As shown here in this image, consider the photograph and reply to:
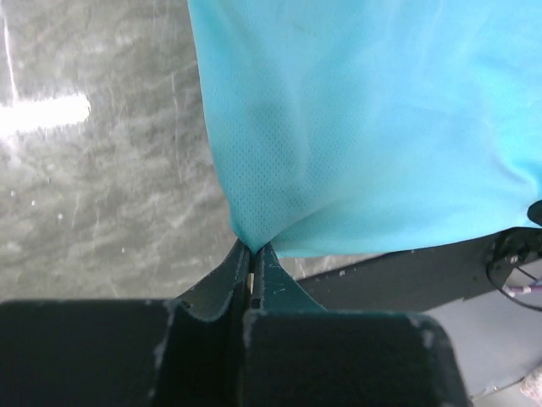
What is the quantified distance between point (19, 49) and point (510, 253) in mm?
473

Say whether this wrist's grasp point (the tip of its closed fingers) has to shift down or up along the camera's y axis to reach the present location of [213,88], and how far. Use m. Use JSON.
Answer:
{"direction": "up", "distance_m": 0.073}

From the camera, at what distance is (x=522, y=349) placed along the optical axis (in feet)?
2.082

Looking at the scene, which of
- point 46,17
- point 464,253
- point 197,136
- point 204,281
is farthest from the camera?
point 464,253

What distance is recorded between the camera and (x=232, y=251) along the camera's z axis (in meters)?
0.123

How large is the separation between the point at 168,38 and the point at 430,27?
142 mm

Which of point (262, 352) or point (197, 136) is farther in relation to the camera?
point (197, 136)

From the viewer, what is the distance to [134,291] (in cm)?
24.8

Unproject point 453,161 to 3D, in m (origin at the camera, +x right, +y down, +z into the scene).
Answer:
(0.116, -0.028, 0.208)

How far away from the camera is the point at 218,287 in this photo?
8.8 centimetres

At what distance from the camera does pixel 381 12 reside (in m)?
0.168

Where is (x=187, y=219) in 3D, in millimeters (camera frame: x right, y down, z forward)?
(-56, 9, 228)

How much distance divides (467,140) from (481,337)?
17.97 inches

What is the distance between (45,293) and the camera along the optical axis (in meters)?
0.225

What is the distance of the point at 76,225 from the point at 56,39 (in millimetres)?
106

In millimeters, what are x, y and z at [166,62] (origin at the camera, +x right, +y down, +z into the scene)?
(-54, -74, 171)

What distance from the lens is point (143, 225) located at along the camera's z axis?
22.0 cm

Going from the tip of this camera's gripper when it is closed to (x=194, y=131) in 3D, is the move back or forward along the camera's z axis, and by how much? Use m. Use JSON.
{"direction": "forward", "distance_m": 0.047}

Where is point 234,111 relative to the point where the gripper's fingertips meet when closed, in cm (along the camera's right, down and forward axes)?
(-1.1, -6.3, 0.9)

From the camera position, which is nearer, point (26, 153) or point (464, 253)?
point (26, 153)

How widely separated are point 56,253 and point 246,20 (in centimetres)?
18.2

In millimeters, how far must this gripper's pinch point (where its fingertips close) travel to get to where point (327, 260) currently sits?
165

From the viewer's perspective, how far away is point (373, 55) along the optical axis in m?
0.179

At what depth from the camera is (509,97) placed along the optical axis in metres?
0.214

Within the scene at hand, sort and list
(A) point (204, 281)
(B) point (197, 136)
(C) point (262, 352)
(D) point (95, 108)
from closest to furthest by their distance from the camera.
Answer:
(C) point (262, 352) → (A) point (204, 281) → (D) point (95, 108) → (B) point (197, 136)

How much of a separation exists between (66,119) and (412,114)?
0.196m

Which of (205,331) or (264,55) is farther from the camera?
(264,55)
